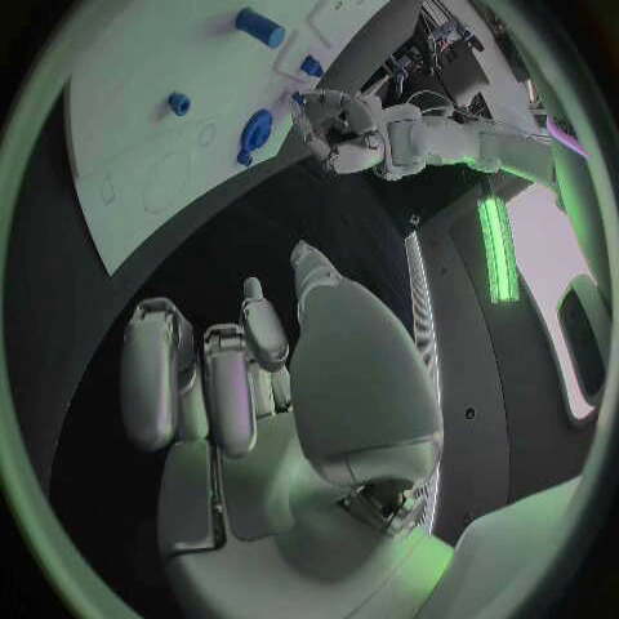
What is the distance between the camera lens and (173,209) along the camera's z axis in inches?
6.91

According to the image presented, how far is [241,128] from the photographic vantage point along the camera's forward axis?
180mm

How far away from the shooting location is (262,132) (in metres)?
0.208

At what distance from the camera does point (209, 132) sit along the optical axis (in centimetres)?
13.8

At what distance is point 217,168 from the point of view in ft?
0.666

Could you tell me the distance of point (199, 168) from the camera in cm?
16.9

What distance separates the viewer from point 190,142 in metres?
0.125

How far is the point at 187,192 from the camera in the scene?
0.182 meters
